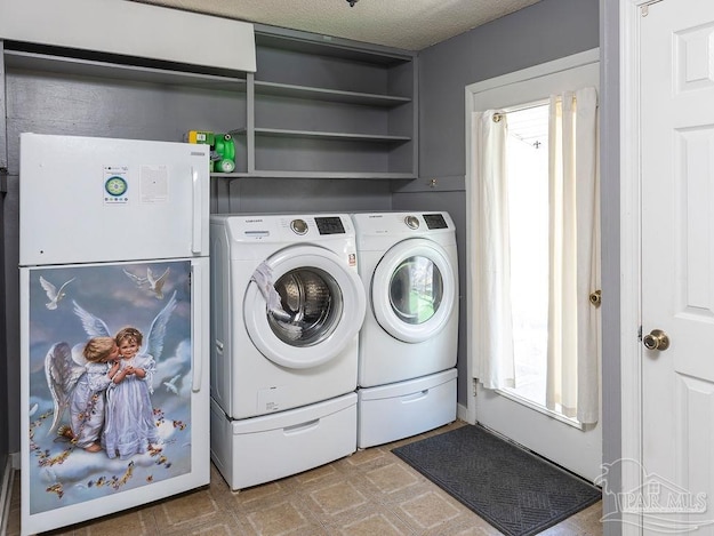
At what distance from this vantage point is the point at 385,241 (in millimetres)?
2918

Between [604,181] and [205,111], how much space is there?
2.29 m

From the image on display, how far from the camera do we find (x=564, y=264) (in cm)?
259

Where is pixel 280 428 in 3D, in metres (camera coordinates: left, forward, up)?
(0.38, 2.61, -0.79)

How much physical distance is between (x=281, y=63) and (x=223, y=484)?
252 cm

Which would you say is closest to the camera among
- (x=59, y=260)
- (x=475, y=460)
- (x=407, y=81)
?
(x=59, y=260)

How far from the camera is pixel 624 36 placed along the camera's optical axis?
1.78 m

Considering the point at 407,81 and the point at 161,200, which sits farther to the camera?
the point at 407,81

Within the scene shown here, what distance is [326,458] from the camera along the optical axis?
9.11ft

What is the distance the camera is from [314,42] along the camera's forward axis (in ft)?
10.5

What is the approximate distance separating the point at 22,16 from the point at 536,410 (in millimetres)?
3174

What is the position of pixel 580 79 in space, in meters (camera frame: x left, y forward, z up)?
(-1.06, 2.51, 0.89)

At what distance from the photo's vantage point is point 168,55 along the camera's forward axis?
8.92ft

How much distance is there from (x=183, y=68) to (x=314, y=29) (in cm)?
80

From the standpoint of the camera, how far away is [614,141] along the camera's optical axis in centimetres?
184

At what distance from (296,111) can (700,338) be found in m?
2.67

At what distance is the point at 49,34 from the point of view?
2.46 metres

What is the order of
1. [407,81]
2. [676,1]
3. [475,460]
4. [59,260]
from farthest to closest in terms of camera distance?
[407,81], [475,460], [59,260], [676,1]

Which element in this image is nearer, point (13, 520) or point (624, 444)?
point (624, 444)

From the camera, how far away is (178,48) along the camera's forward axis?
2.74 metres

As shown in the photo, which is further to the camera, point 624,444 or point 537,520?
point 537,520

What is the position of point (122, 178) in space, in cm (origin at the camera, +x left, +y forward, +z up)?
(98, 221, 37)

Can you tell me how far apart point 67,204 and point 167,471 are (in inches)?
49.1
